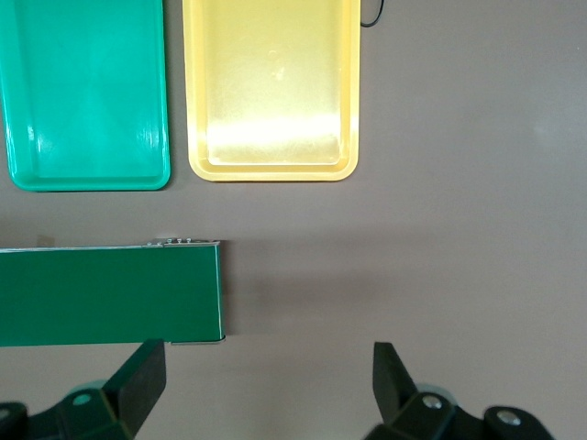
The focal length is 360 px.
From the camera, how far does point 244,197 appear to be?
587 millimetres

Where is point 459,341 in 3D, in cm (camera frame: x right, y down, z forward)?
(28.9, 21.3, 62.4)

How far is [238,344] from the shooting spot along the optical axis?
0.619 meters

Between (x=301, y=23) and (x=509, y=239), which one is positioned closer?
(x=301, y=23)

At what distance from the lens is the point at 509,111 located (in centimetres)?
57.5

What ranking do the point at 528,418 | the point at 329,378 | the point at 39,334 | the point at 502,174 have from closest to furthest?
the point at 528,418 < the point at 39,334 < the point at 502,174 < the point at 329,378

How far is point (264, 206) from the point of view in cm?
58.9

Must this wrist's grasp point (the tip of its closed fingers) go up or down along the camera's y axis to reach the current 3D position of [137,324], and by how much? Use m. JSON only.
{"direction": "down", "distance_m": 0.097}

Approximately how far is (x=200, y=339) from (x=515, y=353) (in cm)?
55.0

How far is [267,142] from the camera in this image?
22.69 inches

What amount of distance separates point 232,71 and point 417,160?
0.332 metres

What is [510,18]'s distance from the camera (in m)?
0.557

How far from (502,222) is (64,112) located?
74.3 cm

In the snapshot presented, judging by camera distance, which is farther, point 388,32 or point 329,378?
point 329,378

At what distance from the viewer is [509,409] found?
98 millimetres

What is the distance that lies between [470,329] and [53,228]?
29.01 inches

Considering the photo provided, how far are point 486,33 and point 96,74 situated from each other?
2.042 feet

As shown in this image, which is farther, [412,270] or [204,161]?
[412,270]

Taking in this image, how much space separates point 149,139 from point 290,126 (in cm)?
22.7

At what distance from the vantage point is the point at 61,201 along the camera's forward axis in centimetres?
58.2

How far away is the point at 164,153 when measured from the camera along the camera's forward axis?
1.830 feet

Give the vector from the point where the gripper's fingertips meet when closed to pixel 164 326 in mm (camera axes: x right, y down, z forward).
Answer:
(-190, 102, 378)

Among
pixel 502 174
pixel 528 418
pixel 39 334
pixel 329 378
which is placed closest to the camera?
pixel 528 418

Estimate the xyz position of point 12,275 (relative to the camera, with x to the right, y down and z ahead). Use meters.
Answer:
(-0.425, 0.081, 0.526)

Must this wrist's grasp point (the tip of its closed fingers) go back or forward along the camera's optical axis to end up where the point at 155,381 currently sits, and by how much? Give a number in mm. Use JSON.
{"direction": "back", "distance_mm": 23}

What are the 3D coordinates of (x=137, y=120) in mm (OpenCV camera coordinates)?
(-255, -162, 566)

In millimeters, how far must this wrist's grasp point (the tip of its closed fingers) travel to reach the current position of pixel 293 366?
502
